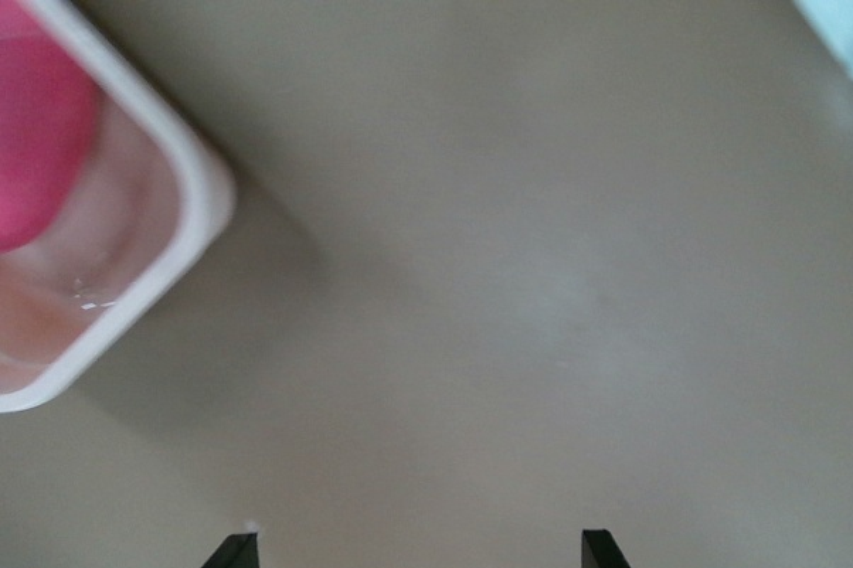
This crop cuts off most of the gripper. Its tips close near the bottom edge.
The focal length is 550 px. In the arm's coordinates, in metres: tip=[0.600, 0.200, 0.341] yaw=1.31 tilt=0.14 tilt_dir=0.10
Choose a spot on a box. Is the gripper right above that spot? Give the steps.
Box: at (140, 284)
Spot straight below the gripper: (421, 314)
Error right in the image ≈ -0.171 m
Error up in the image ≈ 0.053 m
Image right, in the arm's axes = (cos(yaw), sin(yaw)) = (cos(1.31), sin(1.31)) = (0.258, 0.966)
Image up, in the arm's axes = (-sin(yaw), cos(yaw)) = (-0.966, 0.258)
Move = error right * image right + error up * image up = -0.171 * (0.258, 0.966) + 0.053 * (-0.966, 0.258) = (-0.095, -0.152) m
Target = tip + move = (0.600, 0.200) + (-0.095, -0.152) = (0.505, 0.048) m
Length of the move = sqrt((-0.095)^2 + (-0.152)^2) = 0.179 m
Lined up (within 0.02 m)? 0.179 >= 0.02, so no
